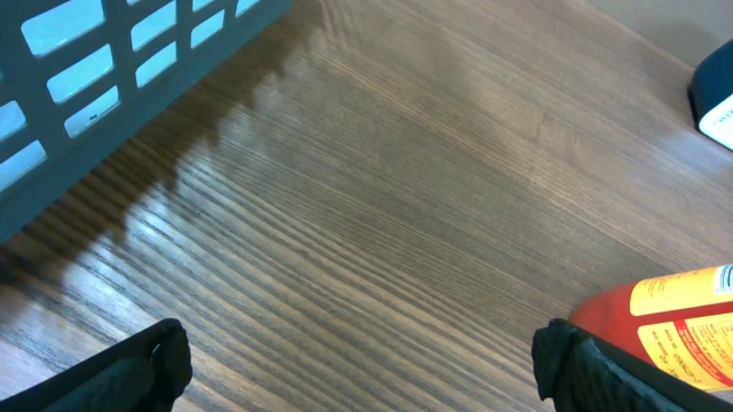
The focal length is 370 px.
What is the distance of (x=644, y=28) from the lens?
20.06 inches

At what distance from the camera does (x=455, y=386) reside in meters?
0.20

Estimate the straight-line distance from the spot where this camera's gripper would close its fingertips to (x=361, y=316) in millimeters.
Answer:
108

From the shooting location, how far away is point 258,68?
0.26 metres

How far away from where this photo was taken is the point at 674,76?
48.6 cm

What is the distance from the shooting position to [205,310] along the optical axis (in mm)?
177

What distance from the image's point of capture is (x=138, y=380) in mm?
76

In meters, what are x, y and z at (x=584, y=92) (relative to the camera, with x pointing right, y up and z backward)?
(0.229, 0.122, -0.390)

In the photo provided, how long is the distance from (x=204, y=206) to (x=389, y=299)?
0.11 meters

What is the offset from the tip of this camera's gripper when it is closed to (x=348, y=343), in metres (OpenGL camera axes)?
(-0.009, -0.037, -0.097)

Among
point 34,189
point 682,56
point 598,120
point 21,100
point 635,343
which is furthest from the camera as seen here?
point 682,56

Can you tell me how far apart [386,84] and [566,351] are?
9.74 inches

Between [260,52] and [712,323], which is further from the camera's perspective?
[260,52]

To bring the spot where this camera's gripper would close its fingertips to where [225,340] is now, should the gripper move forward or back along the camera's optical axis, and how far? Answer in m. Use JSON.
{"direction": "forward", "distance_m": 0.079}

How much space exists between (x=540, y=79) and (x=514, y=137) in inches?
4.03

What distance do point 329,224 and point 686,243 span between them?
0.32 m

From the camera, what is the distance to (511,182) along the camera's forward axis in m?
0.29

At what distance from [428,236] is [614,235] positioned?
17.1cm

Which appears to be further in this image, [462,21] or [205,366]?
[462,21]

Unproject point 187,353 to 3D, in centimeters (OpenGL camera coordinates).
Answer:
(-4.8, -3.8, -9.7)

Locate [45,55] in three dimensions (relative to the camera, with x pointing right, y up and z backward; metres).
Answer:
(-0.099, 0.046, -0.112)

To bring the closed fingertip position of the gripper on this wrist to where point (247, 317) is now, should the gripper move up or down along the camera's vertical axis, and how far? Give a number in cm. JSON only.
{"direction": "down", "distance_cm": 2.1}

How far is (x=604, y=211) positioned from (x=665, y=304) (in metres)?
0.14

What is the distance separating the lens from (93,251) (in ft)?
0.57

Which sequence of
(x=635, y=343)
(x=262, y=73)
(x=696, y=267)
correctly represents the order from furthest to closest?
(x=696, y=267)
(x=262, y=73)
(x=635, y=343)

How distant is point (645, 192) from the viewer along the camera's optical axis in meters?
0.34

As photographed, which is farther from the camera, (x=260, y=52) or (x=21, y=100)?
(x=260, y=52)
